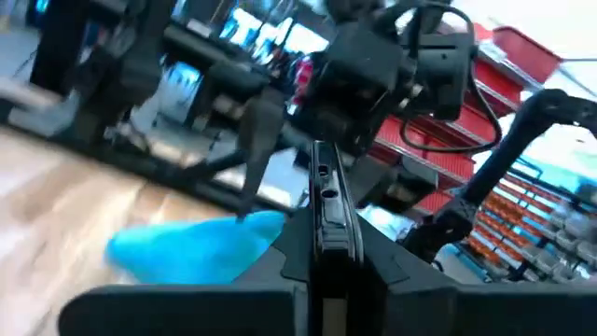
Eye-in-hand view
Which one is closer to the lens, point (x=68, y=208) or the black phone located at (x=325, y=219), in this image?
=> the black phone located at (x=325, y=219)
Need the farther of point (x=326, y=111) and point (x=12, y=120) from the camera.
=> point (x=12, y=120)
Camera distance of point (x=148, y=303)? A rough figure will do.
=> 0.03m
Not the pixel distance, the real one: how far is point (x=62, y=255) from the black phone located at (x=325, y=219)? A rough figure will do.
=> 0.31m
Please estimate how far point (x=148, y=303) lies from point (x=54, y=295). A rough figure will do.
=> 0.29m
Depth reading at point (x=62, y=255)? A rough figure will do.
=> 0.28m
